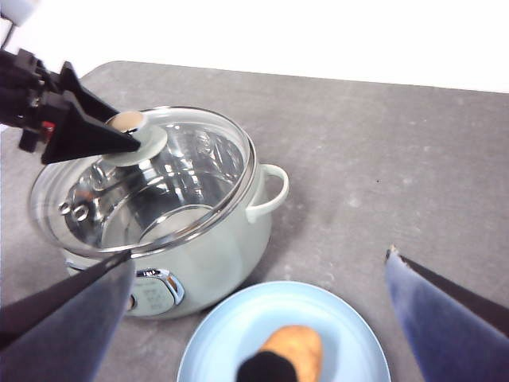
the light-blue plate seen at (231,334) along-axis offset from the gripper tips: 0.193 m
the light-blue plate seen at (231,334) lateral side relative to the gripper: left
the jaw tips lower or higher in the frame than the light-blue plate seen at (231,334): higher
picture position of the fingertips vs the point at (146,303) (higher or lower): higher
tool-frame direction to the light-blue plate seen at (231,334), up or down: down
